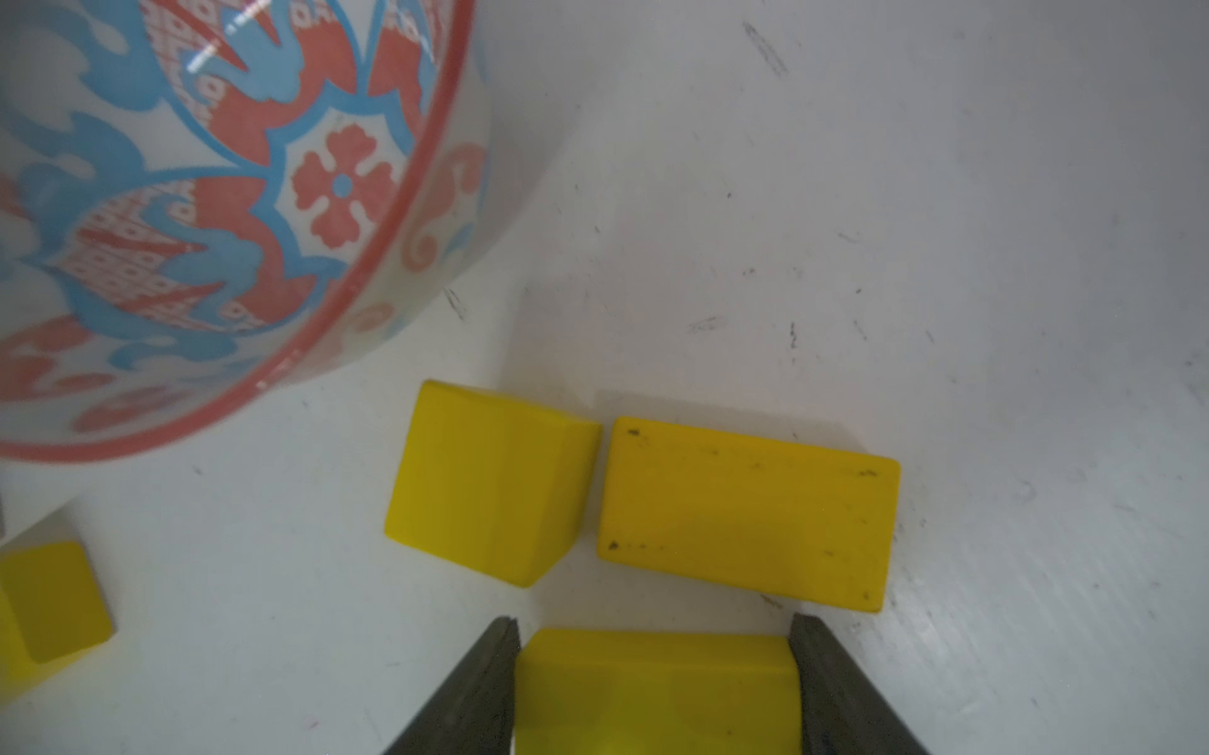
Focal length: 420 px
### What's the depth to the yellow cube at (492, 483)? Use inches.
~3.0 inches

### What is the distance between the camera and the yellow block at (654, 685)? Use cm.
~7.8 centimetres

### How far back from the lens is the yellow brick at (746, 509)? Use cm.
~8.5 centimetres

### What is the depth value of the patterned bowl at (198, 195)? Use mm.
~104 millimetres

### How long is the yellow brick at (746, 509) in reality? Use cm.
~5.7 centimetres

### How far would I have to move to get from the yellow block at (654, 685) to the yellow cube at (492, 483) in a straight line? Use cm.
~4.6 centimetres

